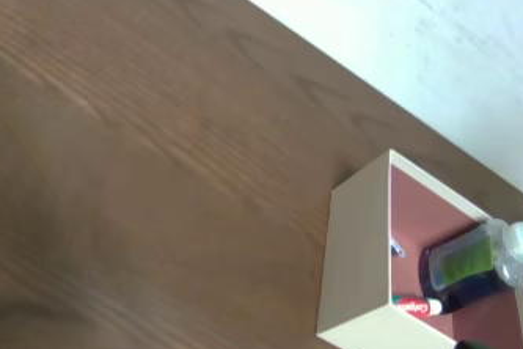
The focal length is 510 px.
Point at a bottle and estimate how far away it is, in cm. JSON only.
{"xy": [473, 266], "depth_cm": 52.9}
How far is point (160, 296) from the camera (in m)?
0.418
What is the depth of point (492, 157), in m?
0.803
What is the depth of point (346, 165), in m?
0.636
